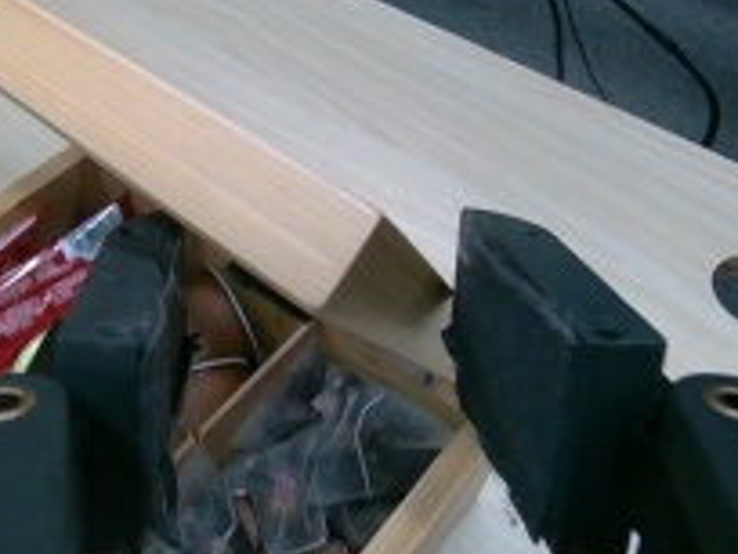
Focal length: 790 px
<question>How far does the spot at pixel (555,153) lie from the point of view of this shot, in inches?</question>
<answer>18.9</answer>
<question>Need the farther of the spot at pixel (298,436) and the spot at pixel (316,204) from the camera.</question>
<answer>spot at pixel (298,436)</answer>
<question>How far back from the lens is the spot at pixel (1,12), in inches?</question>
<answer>3.9</answer>
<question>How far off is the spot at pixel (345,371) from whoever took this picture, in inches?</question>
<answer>12.2</answer>
